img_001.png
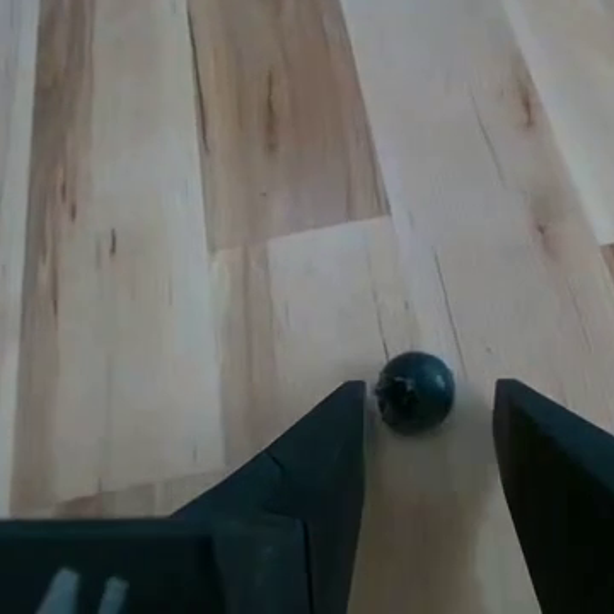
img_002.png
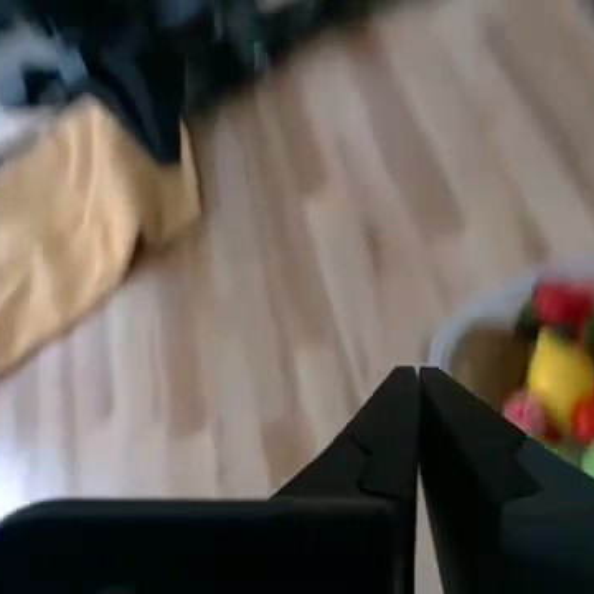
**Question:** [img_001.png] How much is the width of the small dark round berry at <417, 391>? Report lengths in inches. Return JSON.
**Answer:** {"value_in": 0.6}

